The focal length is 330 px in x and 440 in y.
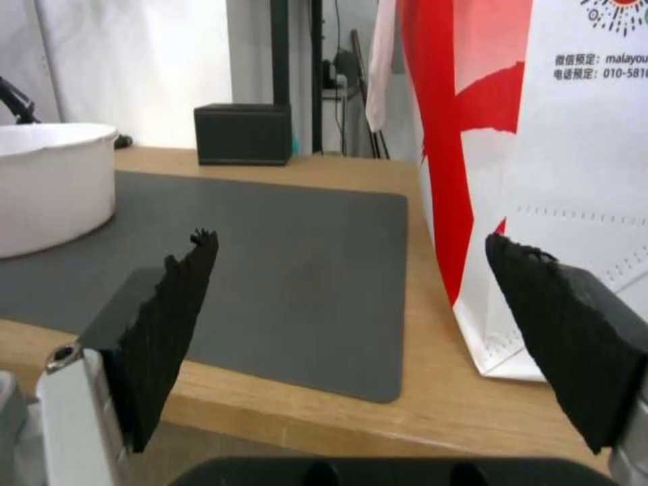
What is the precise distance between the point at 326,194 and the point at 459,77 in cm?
32.3

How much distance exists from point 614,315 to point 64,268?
16.79 inches

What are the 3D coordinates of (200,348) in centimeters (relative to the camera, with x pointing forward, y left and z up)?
(22.2, 8.4, -5.5)

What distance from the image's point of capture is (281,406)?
18.2 cm

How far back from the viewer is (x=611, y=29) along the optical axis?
0.166m

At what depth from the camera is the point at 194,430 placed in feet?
0.643

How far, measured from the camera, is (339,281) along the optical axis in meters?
0.294

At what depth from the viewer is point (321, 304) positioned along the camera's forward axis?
0.864 feet

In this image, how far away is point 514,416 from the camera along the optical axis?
17.5 centimetres

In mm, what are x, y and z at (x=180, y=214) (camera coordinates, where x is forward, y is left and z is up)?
(452, 198, 25)

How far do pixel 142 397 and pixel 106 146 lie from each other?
441 mm

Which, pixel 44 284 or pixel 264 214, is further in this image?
pixel 264 214

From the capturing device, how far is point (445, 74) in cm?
20.9

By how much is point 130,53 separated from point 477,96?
96.5 centimetres

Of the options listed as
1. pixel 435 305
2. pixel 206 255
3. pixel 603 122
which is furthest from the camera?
pixel 435 305

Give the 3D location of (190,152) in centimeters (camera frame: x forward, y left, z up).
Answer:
(87.1, 35.5, 17.1)

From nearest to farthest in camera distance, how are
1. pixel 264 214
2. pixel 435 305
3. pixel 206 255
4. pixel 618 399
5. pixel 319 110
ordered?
1. pixel 618 399
2. pixel 206 255
3. pixel 435 305
4. pixel 264 214
5. pixel 319 110

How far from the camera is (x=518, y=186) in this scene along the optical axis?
7.49 inches

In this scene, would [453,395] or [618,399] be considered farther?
[453,395]

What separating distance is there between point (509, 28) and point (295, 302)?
19.6cm

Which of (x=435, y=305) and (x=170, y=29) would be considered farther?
(x=170, y=29)

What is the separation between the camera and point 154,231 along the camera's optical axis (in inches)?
15.91

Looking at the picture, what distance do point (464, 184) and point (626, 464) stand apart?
15.2cm
